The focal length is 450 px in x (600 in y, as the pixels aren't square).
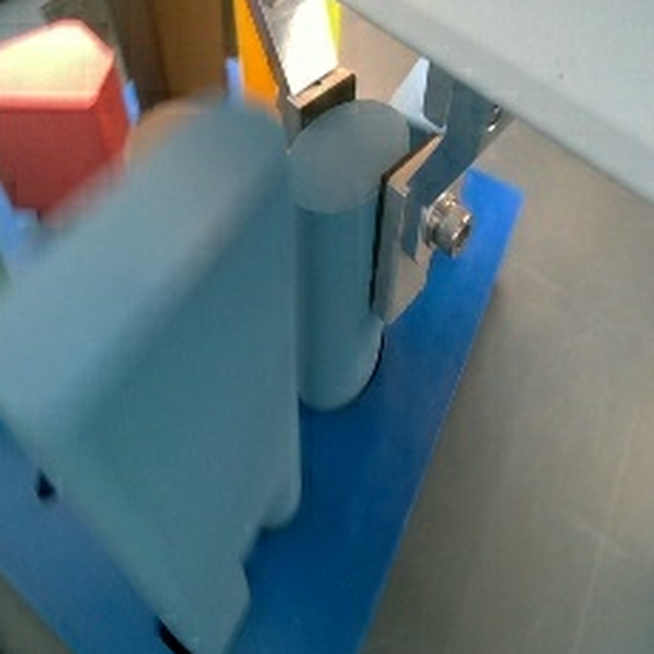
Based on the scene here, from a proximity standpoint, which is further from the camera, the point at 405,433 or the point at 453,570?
the point at 453,570

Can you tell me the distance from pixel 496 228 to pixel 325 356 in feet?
0.38

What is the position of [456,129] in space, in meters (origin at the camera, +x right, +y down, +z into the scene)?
(0.030, -0.034, 0.104)

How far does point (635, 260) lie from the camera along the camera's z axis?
280 millimetres

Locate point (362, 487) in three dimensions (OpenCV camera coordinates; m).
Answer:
(0.012, 0.040, 0.148)

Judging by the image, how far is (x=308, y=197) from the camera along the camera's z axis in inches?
4.58

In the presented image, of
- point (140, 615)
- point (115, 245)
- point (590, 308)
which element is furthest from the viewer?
point (590, 308)

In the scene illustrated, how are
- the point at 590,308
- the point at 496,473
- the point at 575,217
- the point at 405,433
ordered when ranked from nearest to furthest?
the point at 405,433 → the point at 496,473 → the point at 590,308 → the point at 575,217

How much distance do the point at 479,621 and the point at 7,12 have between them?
53.4 centimetres

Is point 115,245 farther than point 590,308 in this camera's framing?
No

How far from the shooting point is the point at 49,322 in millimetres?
50

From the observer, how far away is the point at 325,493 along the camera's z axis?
0.15m

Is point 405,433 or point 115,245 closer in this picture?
point 115,245

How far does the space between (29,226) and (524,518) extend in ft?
0.81

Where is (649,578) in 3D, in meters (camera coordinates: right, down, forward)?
(0.136, 0.080, 0.184)

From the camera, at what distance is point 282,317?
3.20 inches

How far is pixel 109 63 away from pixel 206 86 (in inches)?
2.94

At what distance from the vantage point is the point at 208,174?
63 mm

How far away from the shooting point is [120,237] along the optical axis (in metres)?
0.06

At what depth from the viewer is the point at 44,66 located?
176mm

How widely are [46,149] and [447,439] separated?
0.20 m

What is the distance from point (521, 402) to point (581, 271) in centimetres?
9.3

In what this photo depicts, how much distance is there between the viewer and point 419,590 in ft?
0.59
